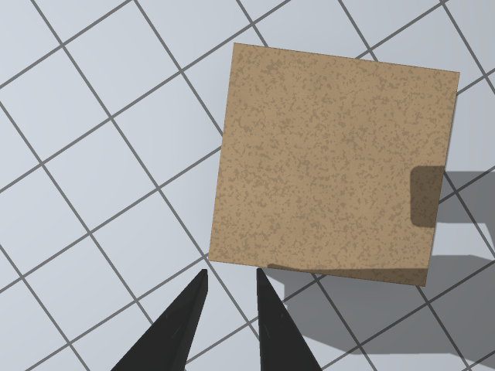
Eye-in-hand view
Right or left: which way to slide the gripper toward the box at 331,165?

right

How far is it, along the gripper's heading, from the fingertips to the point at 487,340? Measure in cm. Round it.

5

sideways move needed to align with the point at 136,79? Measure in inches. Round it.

left by 3

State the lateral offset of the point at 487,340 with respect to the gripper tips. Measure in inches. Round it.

right by 7

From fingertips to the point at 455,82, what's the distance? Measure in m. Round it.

0.16

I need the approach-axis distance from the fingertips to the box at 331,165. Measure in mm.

14

